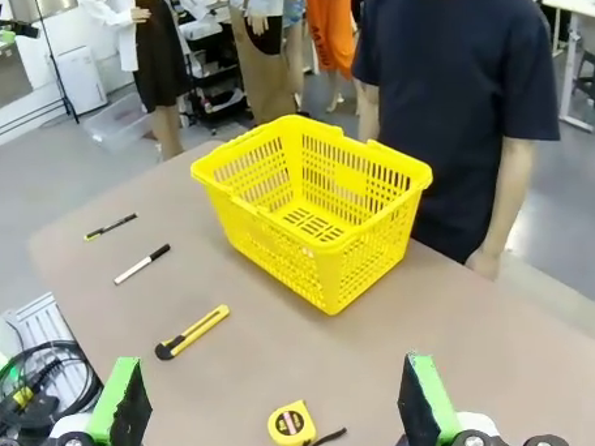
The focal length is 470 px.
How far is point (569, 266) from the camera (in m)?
1.928
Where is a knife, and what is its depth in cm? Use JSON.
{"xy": [192, 331], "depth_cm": 76.1}
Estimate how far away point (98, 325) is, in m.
0.810
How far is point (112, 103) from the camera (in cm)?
416.2
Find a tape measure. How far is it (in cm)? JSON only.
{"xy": [291, 424], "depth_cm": 59.4}
